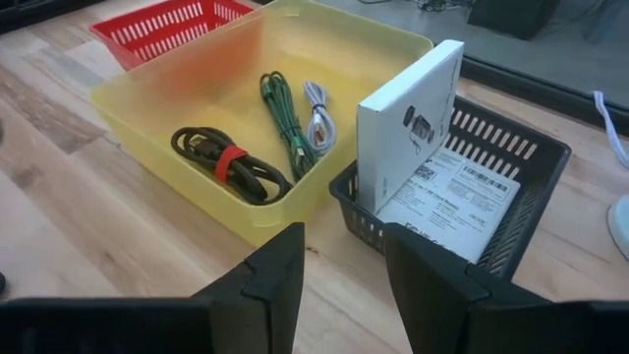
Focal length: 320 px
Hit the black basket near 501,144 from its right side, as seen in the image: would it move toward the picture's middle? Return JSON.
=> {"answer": "yes"}
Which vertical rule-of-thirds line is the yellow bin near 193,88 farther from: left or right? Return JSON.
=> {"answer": "right"}
